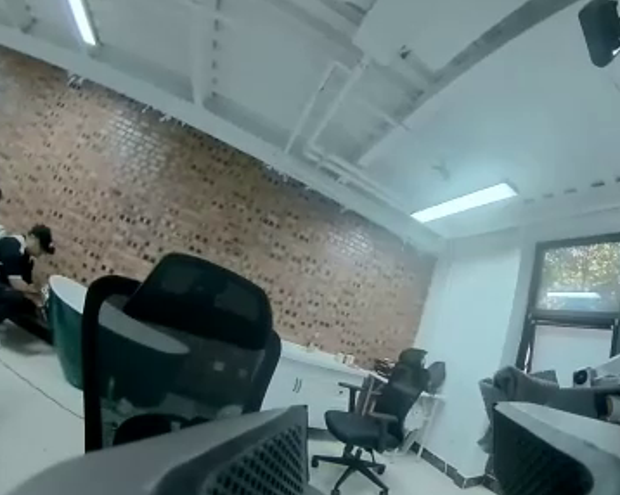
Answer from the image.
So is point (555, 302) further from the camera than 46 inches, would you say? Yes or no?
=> yes
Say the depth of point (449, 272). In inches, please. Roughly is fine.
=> 120
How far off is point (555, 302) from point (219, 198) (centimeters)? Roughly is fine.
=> 362
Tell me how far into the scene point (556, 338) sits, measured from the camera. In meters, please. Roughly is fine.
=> 1.62
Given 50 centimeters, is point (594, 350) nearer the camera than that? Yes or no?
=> no
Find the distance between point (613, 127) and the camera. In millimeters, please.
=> 958
